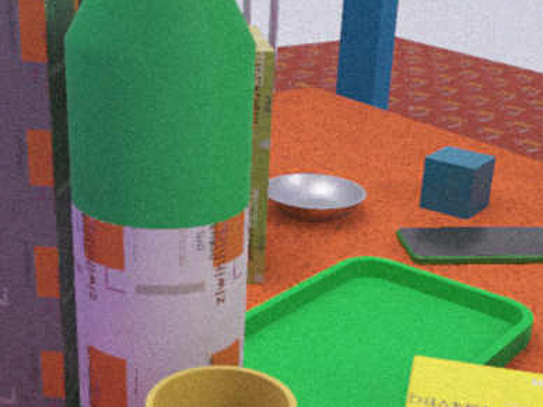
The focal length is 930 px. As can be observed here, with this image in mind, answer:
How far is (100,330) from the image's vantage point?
0.455m

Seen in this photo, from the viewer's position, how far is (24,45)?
0.437 meters

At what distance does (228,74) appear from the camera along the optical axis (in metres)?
0.417

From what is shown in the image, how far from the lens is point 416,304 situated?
71.3 cm

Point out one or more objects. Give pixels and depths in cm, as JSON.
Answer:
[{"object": "phone", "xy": [482, 245], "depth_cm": 81.7}, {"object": "bowl", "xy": [314, 196], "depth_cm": 91.9}]

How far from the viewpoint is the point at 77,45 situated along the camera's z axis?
1.359 ft

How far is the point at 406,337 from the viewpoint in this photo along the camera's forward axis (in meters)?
0.661
